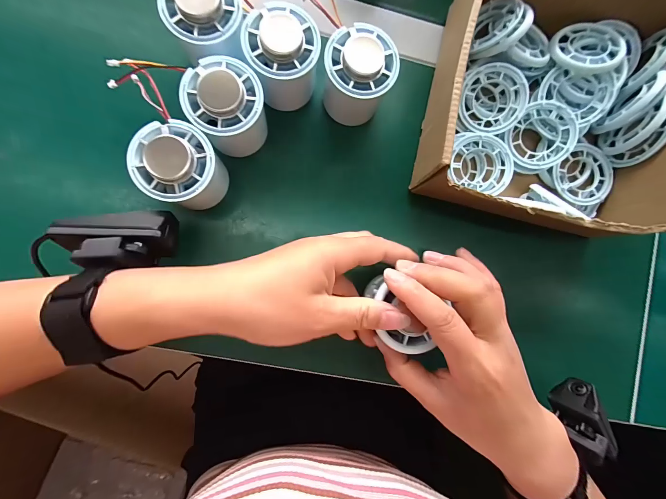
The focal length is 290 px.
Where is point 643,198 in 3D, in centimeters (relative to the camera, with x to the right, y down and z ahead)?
(26.0, -4.3, 24.3)

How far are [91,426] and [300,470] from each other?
479mm

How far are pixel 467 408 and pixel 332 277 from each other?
0.120 metres

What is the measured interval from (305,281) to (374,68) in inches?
6.47

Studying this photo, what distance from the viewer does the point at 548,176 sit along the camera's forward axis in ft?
0.887

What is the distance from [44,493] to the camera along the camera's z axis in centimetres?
82.4

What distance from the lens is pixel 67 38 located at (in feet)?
1.528

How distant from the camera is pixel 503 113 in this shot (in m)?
0.259

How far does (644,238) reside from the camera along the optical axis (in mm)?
298

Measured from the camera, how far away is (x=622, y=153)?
26.1cm

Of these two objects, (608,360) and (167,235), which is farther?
(608,360)

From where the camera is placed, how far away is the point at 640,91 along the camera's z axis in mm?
246

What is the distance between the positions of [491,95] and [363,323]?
242 millimetres

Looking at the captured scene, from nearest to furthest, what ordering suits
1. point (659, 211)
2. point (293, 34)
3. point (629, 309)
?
point (293, 34)
point (659, 211)
point (629, 309)

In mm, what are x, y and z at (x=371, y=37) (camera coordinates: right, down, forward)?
(28, -156, 213)

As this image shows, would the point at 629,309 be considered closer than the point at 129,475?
Yes

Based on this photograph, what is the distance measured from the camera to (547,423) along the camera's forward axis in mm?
205

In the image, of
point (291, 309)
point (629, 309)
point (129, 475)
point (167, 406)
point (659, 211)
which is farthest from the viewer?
point (129, 475)

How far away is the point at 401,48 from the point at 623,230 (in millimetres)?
271

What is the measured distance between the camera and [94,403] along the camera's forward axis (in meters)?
0.479

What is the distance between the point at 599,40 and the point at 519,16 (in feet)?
0.269

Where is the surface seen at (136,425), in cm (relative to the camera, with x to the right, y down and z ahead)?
(-34.4, 30.8, 50.6)
